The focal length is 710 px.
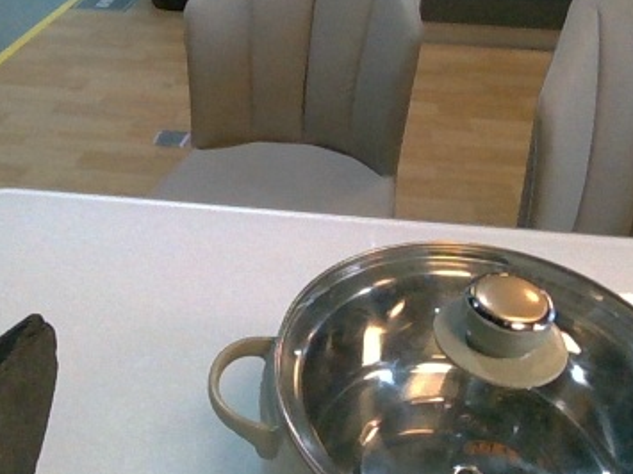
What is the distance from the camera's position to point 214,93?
149.6cm

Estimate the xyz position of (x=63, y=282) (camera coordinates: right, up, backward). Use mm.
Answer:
(-246, -44, -684)

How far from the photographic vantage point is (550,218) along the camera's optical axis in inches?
46.61

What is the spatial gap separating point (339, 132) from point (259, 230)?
2.681ft

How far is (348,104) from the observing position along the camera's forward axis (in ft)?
4.940

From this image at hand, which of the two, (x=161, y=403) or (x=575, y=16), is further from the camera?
(x=575, y=16)

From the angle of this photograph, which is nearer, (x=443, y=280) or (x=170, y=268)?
(x=443, y=280)

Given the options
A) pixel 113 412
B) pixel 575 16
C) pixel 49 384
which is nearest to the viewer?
pixel 49 384

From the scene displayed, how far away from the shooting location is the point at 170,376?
1.927ft

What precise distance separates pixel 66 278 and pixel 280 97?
949 millimetres

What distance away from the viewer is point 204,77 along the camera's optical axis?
4.813 ft

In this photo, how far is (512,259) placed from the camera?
1.576ft

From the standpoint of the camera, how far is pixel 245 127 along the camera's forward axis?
158.3 centimetres

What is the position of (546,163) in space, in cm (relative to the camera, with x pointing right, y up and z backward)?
(36.3, 11.8, -113.8)

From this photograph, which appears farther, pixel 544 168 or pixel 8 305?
pixel 544 168

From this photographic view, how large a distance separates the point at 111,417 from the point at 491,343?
1.045 feet

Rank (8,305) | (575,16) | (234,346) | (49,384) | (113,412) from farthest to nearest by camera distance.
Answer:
(575,16)
(8,305)
(113,412)
(234,346)
(49,384)

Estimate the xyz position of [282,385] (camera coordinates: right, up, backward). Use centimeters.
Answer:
(-1.8, -7.9, -38.5)

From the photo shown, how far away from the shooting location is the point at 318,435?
0.366m

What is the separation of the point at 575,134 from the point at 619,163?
0.388 ft

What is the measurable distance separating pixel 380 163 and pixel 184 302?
0.880m

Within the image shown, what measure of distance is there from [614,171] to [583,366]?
0.906 meters

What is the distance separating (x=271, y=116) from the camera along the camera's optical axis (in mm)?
1578
